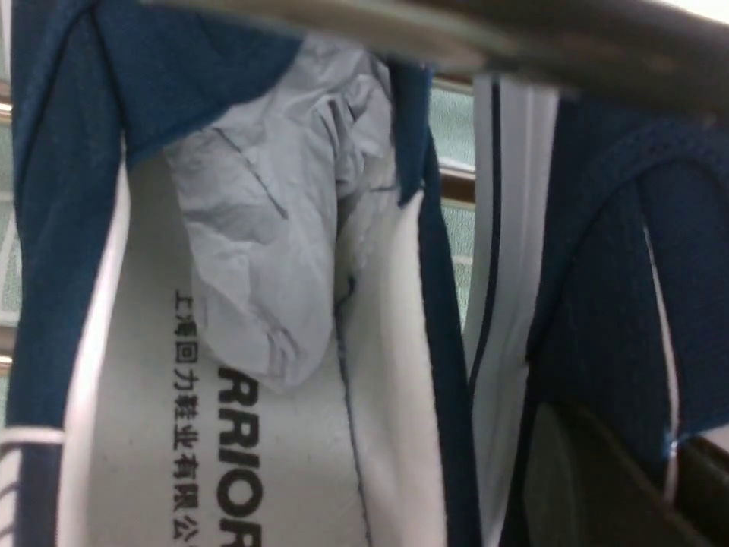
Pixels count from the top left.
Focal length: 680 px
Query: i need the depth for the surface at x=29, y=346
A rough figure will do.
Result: About 9 cm
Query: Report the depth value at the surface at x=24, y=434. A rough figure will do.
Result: About 8 cm
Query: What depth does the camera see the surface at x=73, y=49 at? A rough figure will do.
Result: About 11 cm
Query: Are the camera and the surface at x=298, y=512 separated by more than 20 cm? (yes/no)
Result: No
